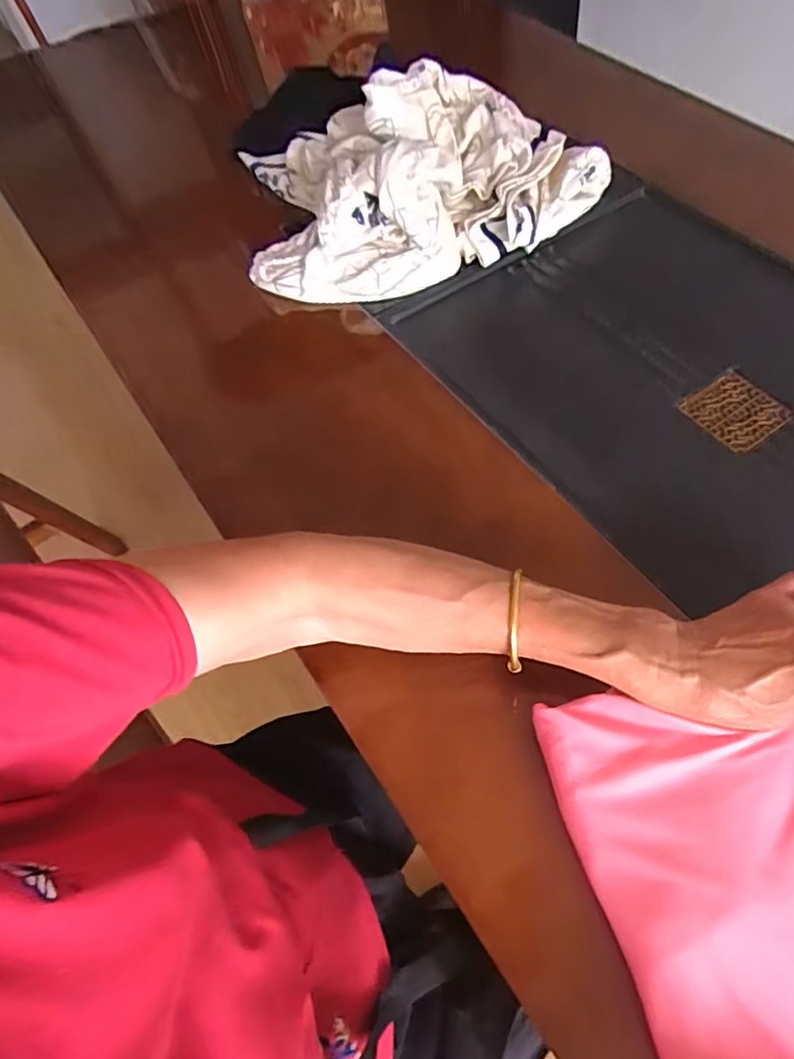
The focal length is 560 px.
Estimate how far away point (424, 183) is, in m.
0.549
